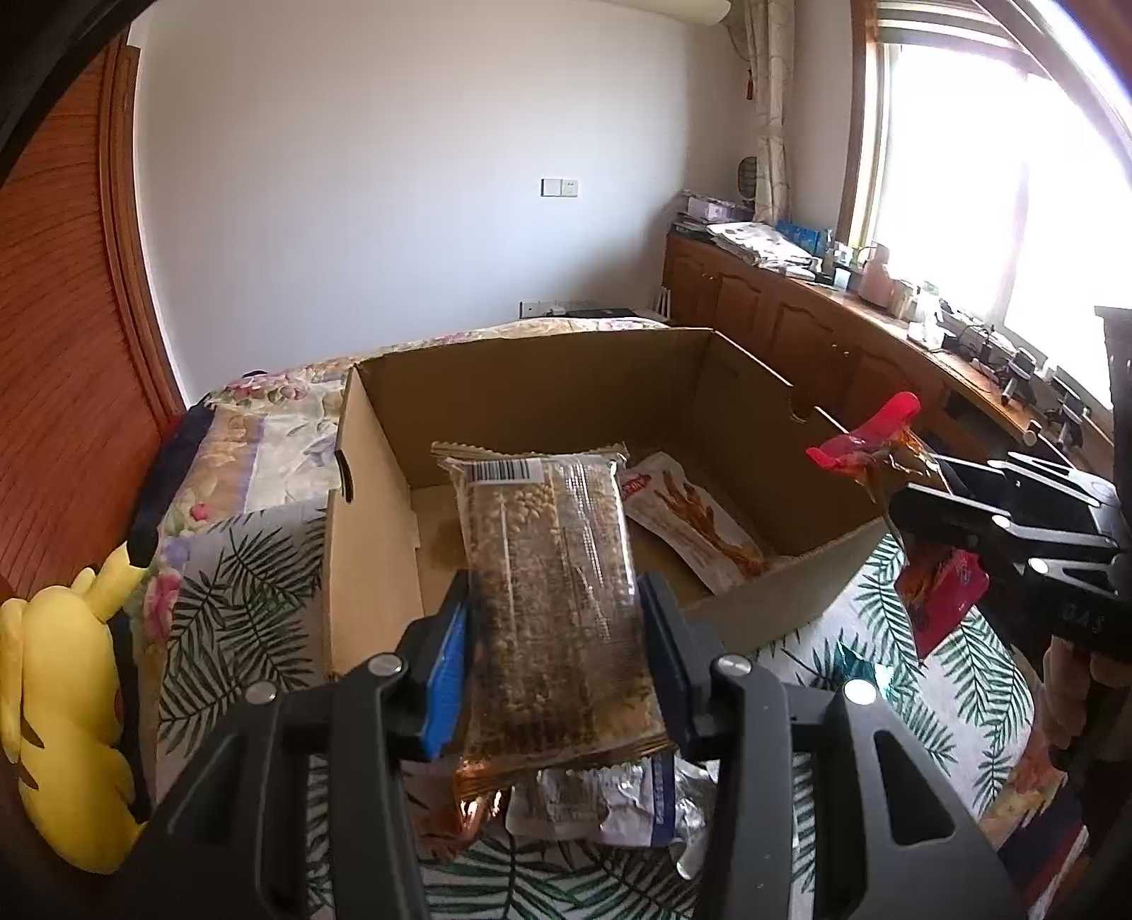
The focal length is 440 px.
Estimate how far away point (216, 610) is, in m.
0.242
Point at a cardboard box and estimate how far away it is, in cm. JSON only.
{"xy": [685, 394], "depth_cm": 39.1}
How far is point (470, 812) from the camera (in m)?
0.159
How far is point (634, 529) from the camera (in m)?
0.333
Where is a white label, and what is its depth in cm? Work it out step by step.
Position in the image: (521, 470)
Edge pixels: (468, 472), (542, 470)
Size in the image = sqrt((542 - 468)**2 + (472 - 470)**2) = 74 px
Real size ~ 2.0 cm
Depth = focal length * real size / size in the image = 440 * 2.0 / 74 = 11.9 cm
